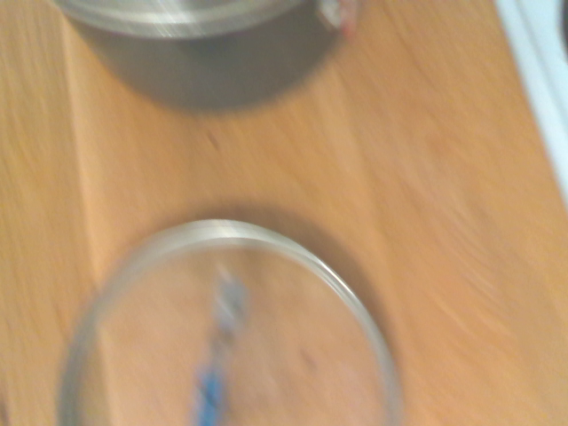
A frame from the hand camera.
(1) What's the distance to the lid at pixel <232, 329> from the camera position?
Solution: 296 millimeters.
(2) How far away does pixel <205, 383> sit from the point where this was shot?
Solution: Its depth is about 291 millimeters.
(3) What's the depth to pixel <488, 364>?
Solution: Estimated at 277 millimeters.
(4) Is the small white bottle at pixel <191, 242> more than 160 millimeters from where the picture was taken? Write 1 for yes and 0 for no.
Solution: I can't find the small white bottle in this picture.
